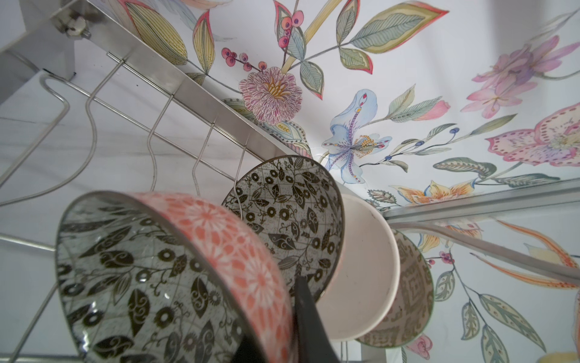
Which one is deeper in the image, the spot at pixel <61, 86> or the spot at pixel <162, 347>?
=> spot at pixel <61, 86>
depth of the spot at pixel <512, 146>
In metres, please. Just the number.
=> 0.322
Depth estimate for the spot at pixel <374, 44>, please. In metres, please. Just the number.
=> 0.223
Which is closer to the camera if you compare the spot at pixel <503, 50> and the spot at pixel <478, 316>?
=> spot at pixel <503, 50>
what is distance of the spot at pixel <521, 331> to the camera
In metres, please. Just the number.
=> 0.357
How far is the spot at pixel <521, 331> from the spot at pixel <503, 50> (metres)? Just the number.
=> 0.446
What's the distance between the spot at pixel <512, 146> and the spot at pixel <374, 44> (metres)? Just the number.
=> 0.298
